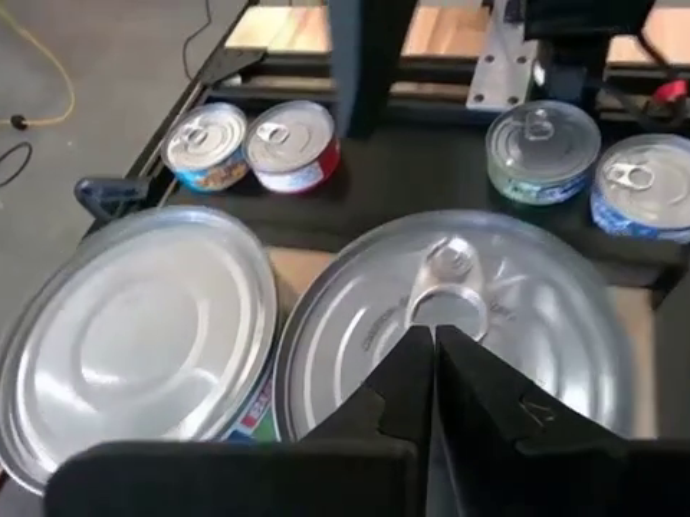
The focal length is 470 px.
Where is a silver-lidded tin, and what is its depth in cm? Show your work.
Location: (545, 134)
Endpoints: (488, 152), (597, 152)
Apparent size = 597 - 488 = 109 px
Actual size ≈ 8.3 cm
Depth = focal length · actual size / apparent size = 470 · 8.3 / 109 = 35.8 cm
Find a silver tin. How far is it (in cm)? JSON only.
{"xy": [132, 361], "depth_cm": 12.3}
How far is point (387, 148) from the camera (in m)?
0.428
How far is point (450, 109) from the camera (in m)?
0.421
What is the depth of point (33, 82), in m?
2.078
